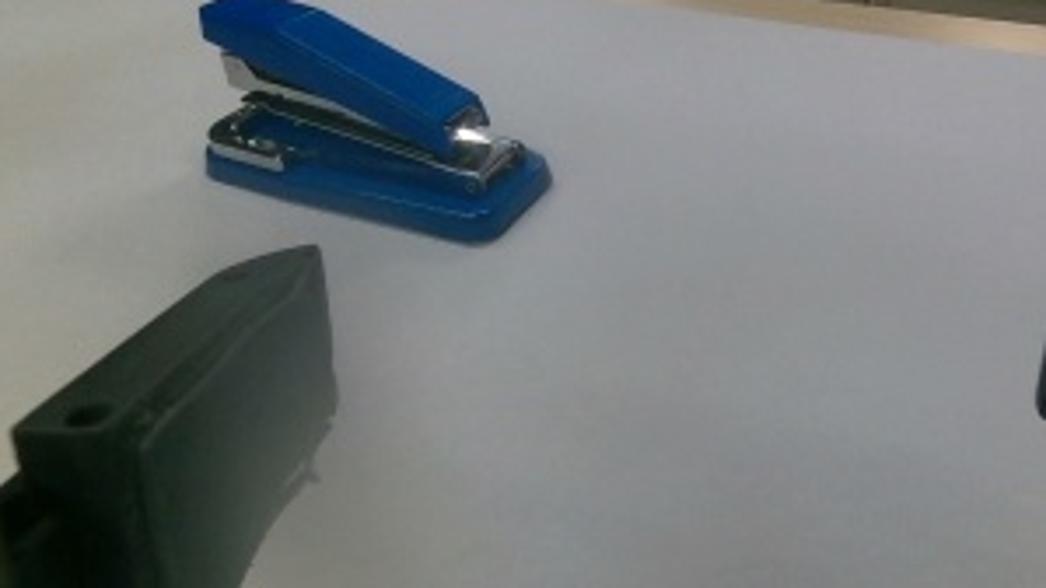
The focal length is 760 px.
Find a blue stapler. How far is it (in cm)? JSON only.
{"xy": [355, 134], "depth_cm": 26.9}
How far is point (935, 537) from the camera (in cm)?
15.9
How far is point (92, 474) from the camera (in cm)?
5.7
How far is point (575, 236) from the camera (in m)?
0.251
